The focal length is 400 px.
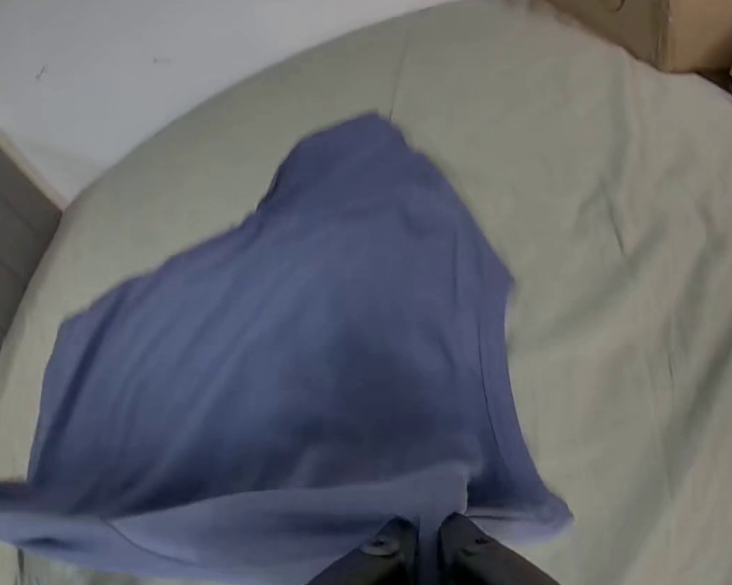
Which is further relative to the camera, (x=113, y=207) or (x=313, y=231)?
(x=113, y=207)

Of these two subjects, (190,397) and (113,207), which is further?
(113,207)

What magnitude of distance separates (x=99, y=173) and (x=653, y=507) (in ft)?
4.918

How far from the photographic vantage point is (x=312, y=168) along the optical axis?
486 mm

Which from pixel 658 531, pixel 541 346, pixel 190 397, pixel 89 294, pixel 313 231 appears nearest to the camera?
pixel 658 531

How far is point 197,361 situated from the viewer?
355 mm

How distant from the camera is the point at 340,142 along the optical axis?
49.5cm

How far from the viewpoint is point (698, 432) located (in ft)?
0.587

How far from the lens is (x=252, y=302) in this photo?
14.74 inches

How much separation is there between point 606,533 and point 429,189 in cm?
33.3

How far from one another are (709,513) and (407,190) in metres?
0.375

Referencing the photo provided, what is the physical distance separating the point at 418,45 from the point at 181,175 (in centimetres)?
49.5

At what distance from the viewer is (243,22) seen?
863 millimetres

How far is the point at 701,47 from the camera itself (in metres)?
0.363

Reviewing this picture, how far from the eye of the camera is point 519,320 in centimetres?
27.5

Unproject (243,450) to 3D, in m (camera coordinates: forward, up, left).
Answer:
(0.283, -0.116, 0.097)

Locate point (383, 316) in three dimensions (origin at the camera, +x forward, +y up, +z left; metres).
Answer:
(0.311, -0.018, -0.013)

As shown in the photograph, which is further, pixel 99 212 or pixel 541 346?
pixel 99 212

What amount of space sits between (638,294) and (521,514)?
18.0cm

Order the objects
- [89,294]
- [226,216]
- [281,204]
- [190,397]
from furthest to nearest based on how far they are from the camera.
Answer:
[89,294] → [226,216] → [281,204] → [190,397]

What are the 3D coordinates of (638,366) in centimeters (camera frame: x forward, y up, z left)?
(22.0, -4.6, -18.0)

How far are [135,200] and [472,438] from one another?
0.808 metres

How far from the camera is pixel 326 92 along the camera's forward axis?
2.162 feet
